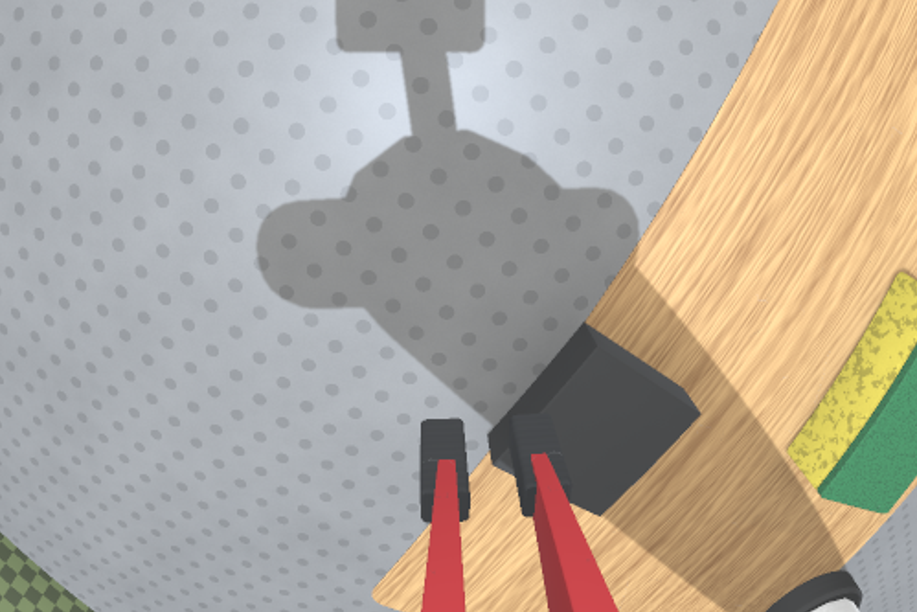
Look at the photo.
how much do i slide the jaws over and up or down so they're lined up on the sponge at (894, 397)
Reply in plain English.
In its own frame, the gripper should go toward the sponge at (894, 397) by 19.8cm to the right and 4.6cm down.

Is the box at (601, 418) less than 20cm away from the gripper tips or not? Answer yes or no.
yes

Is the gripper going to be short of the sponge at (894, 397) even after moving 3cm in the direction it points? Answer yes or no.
yes

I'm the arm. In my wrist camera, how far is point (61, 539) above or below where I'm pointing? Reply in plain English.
In the end effector frame, the vertical misalignment between the approach axis and point (61, 539) is 17.9cm down.

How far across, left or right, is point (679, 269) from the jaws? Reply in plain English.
To line the gripper up with point (679, 269), it needs to move 8.8cm to the right.

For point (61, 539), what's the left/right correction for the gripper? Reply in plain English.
I need to move sideways to line up with point (61, 539), and the move is 23.2cm to the left.

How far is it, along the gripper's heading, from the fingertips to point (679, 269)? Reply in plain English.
Moving straight along its axis, the tool tip reaches the level of point (679, 269) after 9.9cm.

